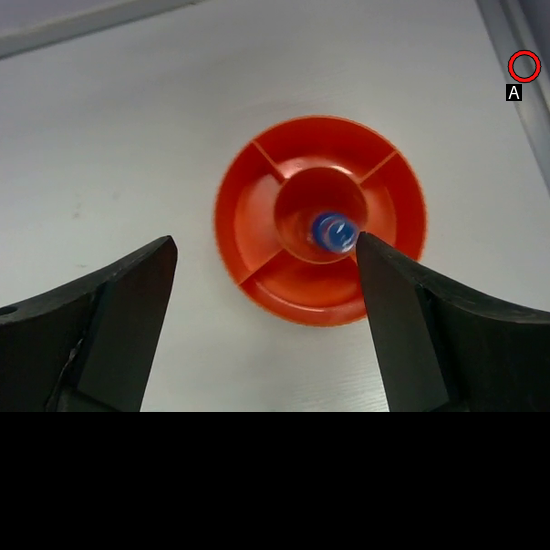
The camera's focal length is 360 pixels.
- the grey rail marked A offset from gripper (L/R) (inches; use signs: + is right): 10.4
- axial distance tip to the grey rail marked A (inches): 10.2
